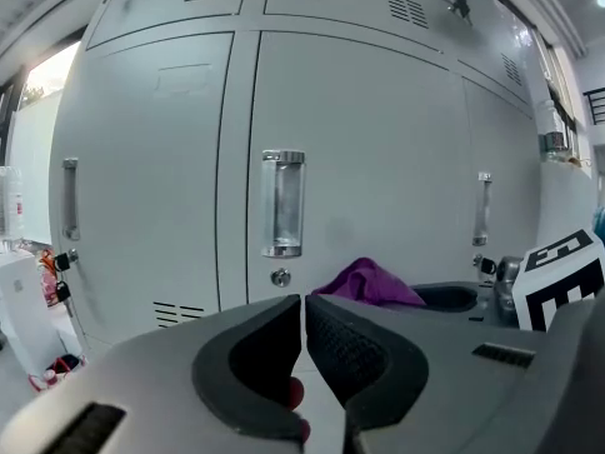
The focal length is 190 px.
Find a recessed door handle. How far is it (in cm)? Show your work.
Pixel: (283, 203)
Edges: (280, 257), (283, 151)
Apparent span = sqrt((283 - 280)**2 + (257 - 151)**2) = 106 px
Real span ~ 10.6 cm
Distance from the camera = focal length * real span / apparent span = 190 * 10.6 / 106 = 19.0 cm
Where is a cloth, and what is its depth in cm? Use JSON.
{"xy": [370, 283], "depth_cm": 17.5}
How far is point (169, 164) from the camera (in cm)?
16.9
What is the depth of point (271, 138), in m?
0.178
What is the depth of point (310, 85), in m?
0.179
